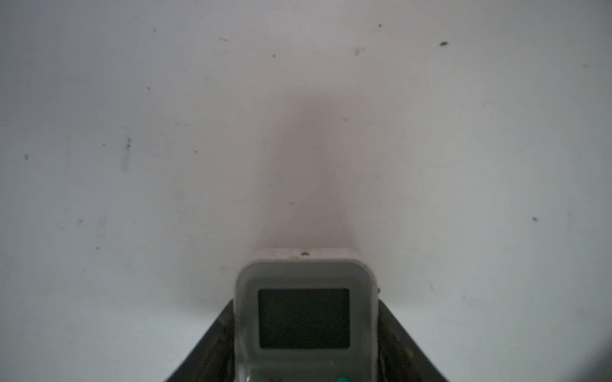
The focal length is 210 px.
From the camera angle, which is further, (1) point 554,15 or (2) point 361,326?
(1) point 554,15

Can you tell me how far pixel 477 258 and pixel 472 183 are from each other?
3.4 cm

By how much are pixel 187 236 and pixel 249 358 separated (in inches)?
2.12

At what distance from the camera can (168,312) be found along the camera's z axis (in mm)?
98

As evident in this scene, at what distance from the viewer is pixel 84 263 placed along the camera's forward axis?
95mm

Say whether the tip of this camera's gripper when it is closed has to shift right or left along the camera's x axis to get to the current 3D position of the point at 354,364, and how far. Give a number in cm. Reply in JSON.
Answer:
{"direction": "right", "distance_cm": 1.8}

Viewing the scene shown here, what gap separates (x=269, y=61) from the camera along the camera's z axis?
0.319ft

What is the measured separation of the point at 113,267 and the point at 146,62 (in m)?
0.09

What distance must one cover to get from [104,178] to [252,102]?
0.238ft

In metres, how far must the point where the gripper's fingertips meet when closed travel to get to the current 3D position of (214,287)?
0.04

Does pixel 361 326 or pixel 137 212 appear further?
pixel 137 212

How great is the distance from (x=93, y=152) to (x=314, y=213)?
100 mm

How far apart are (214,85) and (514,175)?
14.7 cm

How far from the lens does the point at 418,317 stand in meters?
0.10

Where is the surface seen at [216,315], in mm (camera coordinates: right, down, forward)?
(-41, 56, 100)

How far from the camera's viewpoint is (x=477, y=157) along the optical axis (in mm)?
103

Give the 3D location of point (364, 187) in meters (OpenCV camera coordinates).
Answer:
(0.028, 0.001, 0.101)

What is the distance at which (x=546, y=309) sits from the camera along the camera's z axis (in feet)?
0.35

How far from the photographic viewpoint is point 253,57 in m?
0.10

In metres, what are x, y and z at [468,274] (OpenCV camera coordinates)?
(0.079, 0.040, 0.104)

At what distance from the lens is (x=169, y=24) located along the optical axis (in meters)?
0.09

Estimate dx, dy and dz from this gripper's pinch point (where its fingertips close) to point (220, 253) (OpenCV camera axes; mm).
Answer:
(-38, -22, 4)

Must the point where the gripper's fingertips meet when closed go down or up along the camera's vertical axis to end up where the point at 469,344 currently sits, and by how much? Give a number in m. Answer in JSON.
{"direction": "down", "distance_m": 0.022}

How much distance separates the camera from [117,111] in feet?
0.31

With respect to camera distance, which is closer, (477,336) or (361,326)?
(361,326)
